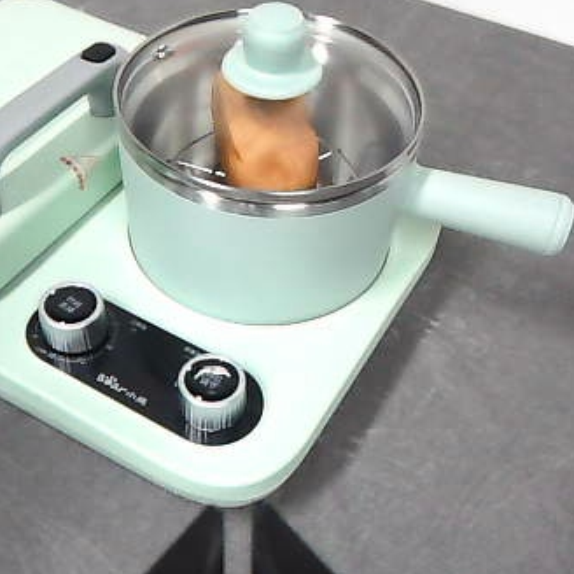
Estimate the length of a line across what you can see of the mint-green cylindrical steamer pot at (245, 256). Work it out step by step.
Physical span ≈ 14.4 cm
Edge pixels: (294, 9), (368, 284)
Span in the image = √((368 - 294)² + (284 - 9)²) = 285 px
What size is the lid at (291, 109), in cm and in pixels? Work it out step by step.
Physical span ≈ 15.4 cm
Edge pixels: (118, 109), (422, 109)
Span in the image = 422 - 118 = 304 px
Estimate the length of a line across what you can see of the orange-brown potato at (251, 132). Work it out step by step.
Physical span ≈ 5.3 cm
Edge pixels: (216, 132), (314, 132)
Span in the image = 314 - 216 = 98 px
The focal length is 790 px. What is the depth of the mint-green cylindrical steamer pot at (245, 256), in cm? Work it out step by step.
Distance from the camera = focal length · physical span / span in the image = 790 · 14.4 / 285 = 39.9 cm
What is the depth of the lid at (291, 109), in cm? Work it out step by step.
Distance from the camera = focal length · physical span / span in the image = 790 · 15.4 / 304 = 40.0 cm
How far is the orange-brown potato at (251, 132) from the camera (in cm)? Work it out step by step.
Distance from the camera = focal length · physical span / span in the image = 790 · 5.3 / 98 = 42.7 cm
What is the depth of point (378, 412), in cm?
45.6
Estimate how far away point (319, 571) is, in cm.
9.8
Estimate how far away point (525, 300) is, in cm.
51.5
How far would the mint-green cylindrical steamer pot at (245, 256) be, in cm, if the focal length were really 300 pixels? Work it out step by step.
Distance from the camera = focal length · physical span / span in the image = 300 · 14.4 / 285 = 15.2 cm
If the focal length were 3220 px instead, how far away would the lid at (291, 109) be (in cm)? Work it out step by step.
Distance from the camera = focal length · physical span / span in the image = 3220 · 15.4 / 304 = 163.1 cm
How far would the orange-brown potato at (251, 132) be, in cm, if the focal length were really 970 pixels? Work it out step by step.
Distance from the camera = focal length · physical span / span in the image = 970 · 5.3 / 98 = 52.5 cm
